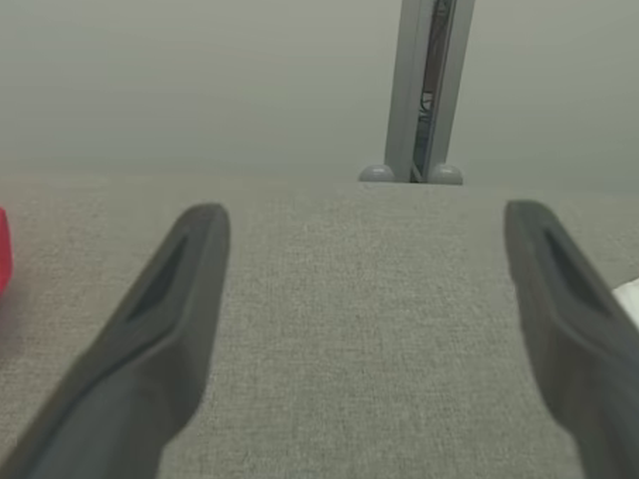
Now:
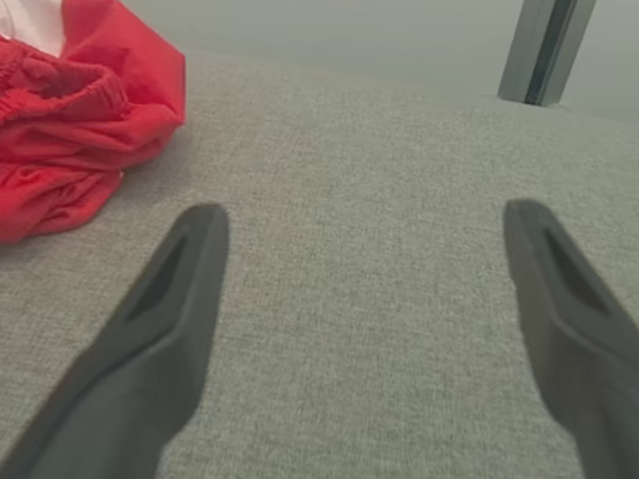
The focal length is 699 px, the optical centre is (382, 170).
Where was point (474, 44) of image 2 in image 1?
[352, 118]
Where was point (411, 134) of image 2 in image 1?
[273, 245]
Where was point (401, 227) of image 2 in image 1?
[258, 362]
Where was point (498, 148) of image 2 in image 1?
[365, 246]
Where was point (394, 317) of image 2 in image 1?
[249, 476]
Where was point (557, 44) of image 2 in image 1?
[434, 107]
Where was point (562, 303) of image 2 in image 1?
on the gripper
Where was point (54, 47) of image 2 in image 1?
out of view
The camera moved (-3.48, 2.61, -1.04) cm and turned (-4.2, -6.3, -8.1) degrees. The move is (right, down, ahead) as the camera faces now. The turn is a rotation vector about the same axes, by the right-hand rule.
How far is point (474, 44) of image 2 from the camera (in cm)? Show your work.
Same point in image 1: (352, 118)
Lens distortion: small
Corrected for the turn = (352, 118) rotated by (4.2, 6.3, 8.1) degrees = (440, 68)
Shift in x = 440 - 474 = -34 px
Pixels from centre = 440 - 382 = 58 px
Depth = (focal length * move right - pixels from centre * move ahead) / shift = (699 * (-3.48) - 58 * (-1.04)) / (-34) = (-2432.52 - (-60.32)) / (-34) = -2372.2 / (-34) = 69.8 cm
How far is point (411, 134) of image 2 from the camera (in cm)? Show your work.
Same point in image 1: (273, 245)
Lens distortion: small
Corrected for the turn = (273, 245) rotated by (4.2, 6.3, 8.1) degrees = (345, 183)
Shift in x = 345 - 411 = -66 px
Pixels from centre = 345 - 382 = -37 px
Depth = (focal length * move right - pixels from centre * move ahead) / shift = (699 * (-3.48) - (-37) * (-1.04)) / (-66) = (-2432.52 - 38.48) / (-66) = -2471 / (-66) = 37.4 cm
